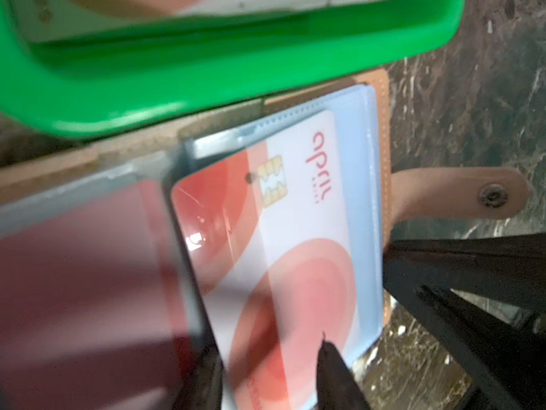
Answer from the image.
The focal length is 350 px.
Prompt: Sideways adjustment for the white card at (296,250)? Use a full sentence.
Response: Taken left-right from the claw, the white card at (296,250) is located 0.9 centimeters to the right.

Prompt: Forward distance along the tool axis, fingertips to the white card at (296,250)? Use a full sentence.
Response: Measured along the approach axis, the fingertips are short of the white card at (296,250) by 1.8 centimeters.

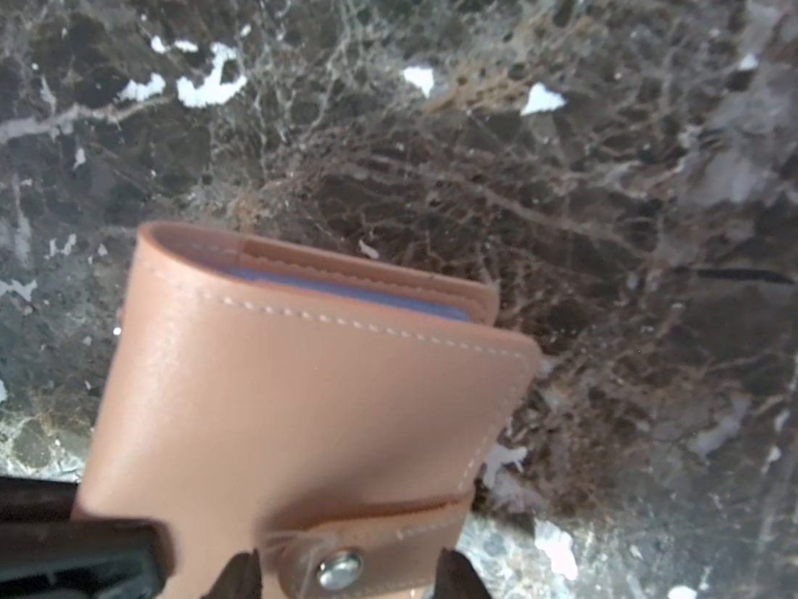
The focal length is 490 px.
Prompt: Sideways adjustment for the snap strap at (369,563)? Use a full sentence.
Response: Taken left-right from the claw, the snap strap at (369,563) is located 0.5 centimeters to the right.

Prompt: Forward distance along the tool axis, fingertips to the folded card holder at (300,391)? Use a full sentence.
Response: Measured along the approach axis, the fingertips are short of the folded card holder at (300,391) by 0.6 centimeters.

